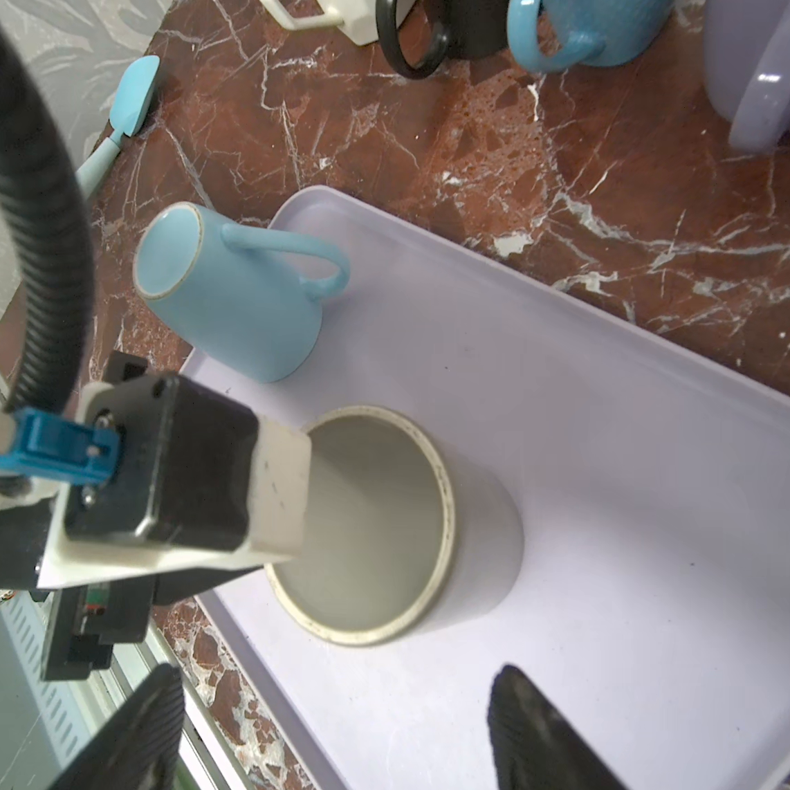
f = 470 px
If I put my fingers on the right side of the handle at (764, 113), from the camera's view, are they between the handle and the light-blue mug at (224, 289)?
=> no
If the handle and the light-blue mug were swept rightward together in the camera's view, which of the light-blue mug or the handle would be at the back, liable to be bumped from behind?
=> the light-blue mug
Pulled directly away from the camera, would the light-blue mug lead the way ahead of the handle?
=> yes
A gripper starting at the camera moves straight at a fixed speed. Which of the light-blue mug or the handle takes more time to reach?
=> the light-blue mug
